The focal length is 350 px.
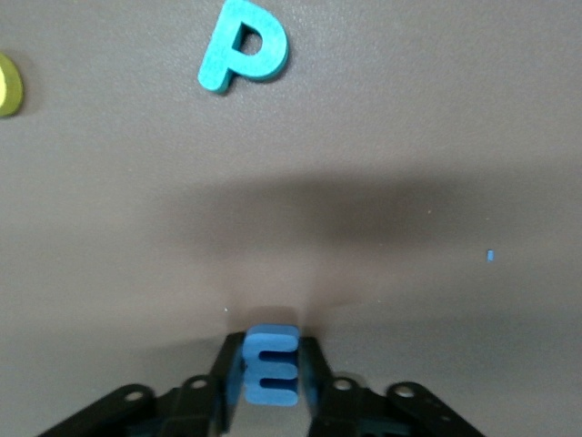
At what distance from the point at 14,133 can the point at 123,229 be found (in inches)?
2.22

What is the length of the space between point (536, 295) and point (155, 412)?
14.6 centimetres

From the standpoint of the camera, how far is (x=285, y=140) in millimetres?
131

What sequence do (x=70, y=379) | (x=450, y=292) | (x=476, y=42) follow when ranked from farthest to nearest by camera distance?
(x=70, y=379), (x=450, y=292), (x=476, y=42)

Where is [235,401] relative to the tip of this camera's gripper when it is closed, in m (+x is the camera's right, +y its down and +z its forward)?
(-0.014, 0.011, -0.021)

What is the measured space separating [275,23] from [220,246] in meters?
0.08

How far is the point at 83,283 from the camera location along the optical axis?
0.505ft

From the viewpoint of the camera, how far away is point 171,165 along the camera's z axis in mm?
137

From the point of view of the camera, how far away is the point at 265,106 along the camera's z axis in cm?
12.9

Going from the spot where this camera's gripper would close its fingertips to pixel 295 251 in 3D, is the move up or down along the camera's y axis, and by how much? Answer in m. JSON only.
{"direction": "up", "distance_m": 0.051}

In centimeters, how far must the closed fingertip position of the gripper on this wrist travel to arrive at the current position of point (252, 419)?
3.2

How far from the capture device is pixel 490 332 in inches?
5.68

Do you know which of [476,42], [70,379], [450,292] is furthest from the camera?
[70,379]

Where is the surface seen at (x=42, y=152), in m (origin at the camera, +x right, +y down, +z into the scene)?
(-0.101, -0.028, 0.140)

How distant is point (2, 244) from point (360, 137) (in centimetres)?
15.9

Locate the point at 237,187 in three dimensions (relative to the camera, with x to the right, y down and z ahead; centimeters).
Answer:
(-2.2, -1.4, 13.7)

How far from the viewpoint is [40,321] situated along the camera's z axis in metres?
0.16

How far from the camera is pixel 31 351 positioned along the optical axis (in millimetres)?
166

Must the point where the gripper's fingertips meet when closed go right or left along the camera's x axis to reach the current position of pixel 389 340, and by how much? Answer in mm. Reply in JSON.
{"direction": "right", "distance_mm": 51}

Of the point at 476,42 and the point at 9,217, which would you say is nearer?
the point at 476,42

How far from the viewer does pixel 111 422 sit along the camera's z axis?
98 mm

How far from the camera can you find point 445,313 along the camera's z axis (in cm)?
14.4

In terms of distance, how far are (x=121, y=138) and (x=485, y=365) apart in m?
0.17

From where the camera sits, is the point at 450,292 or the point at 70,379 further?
the point at 70,379

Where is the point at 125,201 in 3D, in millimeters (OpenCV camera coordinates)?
(-69, -8, 143)

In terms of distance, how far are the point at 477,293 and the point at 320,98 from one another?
0.10m
